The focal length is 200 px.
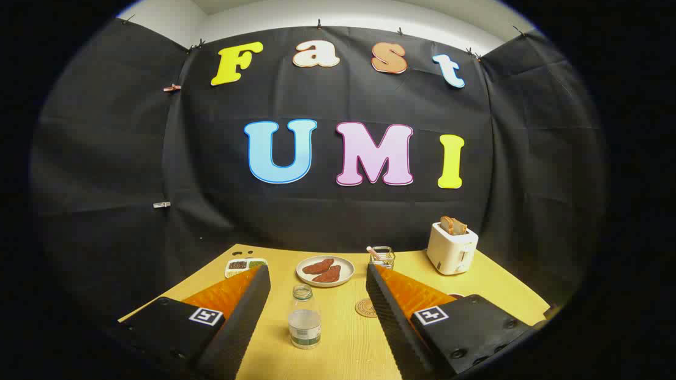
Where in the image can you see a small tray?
[244,266]

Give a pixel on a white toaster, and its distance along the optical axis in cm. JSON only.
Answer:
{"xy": [452, 248], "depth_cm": 55.7}

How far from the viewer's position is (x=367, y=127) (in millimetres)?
817

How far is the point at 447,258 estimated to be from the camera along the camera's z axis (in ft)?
1.872

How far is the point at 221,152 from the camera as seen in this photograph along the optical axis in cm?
76.1

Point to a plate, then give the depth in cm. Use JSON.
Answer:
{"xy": [325, 270], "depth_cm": 63.4}

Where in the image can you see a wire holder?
[382,256]

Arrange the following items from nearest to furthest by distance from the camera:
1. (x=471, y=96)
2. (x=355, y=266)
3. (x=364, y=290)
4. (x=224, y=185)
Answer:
(x=364, y=290) → (x=355, y=266) → (x=224, y=185) → (x=471, y=96)

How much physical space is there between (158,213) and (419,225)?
128.7 centimetres

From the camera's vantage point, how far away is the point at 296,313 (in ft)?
0.872

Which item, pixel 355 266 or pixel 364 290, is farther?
pixel 355 266

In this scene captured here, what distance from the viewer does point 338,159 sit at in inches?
31.83

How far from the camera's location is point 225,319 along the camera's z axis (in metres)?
0.064

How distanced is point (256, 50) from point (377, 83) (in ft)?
2.187

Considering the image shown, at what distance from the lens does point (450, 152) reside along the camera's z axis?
0.885m

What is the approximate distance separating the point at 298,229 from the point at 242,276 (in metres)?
0.719

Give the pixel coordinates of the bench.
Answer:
[348, 356]

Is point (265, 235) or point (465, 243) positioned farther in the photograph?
point (265, 235)

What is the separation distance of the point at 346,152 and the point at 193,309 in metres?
0.795

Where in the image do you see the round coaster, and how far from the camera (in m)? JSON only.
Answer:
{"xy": [365, 307], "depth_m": 0.437}

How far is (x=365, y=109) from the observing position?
0.812m

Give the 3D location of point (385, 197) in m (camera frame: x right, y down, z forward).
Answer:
(0.205, 0.037, 0.849)

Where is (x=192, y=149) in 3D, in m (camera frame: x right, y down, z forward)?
(-0.691, -0.224, 0.757)
